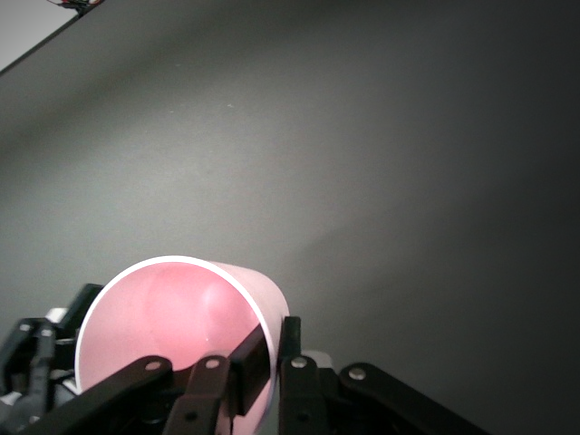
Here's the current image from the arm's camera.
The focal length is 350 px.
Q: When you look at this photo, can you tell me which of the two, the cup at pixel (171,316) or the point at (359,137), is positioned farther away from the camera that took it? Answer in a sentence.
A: Given the cup at pixel (171,316) and the point at (359,137), the farther one from the lens is the point at (359,137).
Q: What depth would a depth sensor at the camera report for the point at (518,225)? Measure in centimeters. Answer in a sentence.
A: The point at (518,225) has a depth from the camera of 53.0 centimeters.
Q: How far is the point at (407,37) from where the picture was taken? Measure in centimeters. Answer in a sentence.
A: The point at (407,37) lies at roughly 50.8 centimeters from the camera.
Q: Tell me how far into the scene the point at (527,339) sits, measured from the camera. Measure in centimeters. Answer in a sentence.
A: The z-distance from the camera to the point at (527,339) is 55.8 centimeters.
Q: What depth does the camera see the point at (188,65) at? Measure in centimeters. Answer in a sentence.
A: From the viewpoint of this photo, the point at (188,65) is 56.9 centimeters away.
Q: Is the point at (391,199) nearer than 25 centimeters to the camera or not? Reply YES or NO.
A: NO
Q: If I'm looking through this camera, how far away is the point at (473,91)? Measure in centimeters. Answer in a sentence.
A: The camera's distance to the point at (473,91) comes out to 50.6 centimeters.
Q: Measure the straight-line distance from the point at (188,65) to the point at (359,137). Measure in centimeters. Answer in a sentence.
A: The point at (359,137) lies at a distance from the point at (188,65) of about 30.2 centimeters.
